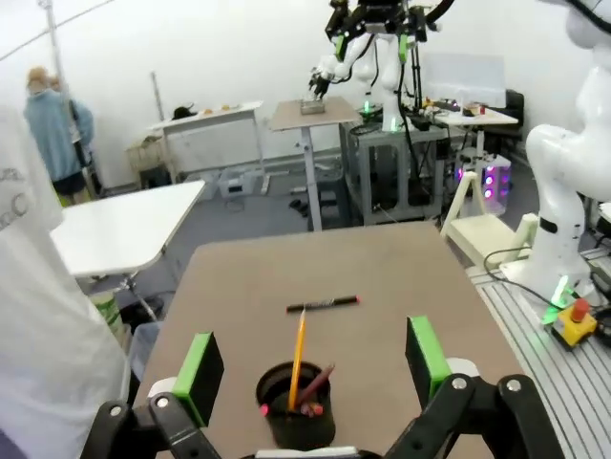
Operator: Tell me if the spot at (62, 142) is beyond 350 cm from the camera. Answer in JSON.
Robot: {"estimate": false}
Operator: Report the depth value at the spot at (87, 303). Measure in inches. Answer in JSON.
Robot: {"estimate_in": 22.7}
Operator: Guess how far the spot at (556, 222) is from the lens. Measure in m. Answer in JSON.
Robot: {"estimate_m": 0.602}
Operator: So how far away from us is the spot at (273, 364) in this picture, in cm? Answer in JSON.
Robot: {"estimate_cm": 51.4}
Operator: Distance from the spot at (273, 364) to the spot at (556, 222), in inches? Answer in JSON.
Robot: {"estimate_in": 24.8}
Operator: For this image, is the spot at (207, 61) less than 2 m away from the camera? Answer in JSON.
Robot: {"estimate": false}
